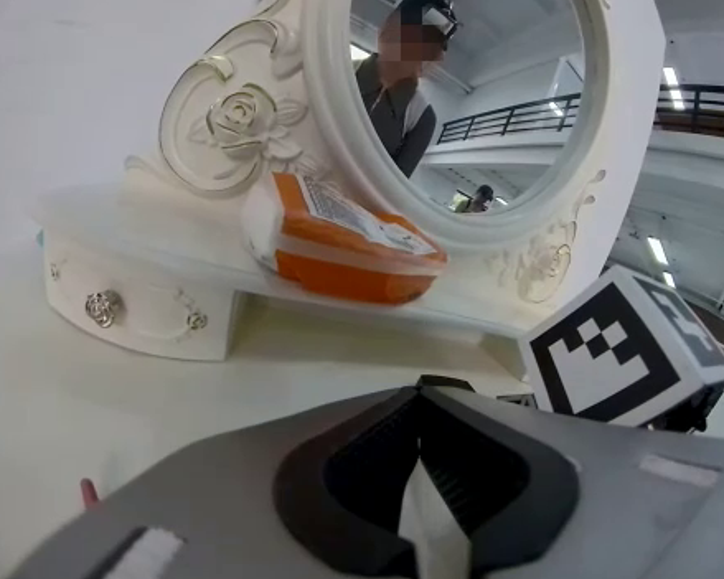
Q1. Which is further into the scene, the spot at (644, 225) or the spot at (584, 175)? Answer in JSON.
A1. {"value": "spot at (644, 225)"}

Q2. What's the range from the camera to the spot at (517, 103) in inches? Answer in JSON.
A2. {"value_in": 121.0}

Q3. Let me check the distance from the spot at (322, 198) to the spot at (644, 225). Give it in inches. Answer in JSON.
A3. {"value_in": 176.5}

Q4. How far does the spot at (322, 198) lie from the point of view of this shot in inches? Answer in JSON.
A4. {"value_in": 6.3}

